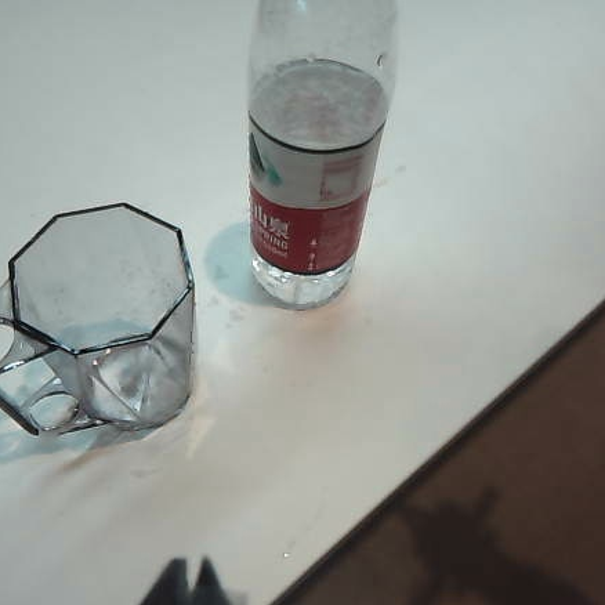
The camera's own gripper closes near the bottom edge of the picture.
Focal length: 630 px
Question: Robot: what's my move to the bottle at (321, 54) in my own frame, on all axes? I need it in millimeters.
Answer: 36 to the right, then 54 up, then 218 forward

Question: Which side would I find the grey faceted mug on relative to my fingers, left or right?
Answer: left

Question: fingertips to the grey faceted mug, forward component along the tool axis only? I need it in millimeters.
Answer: 252

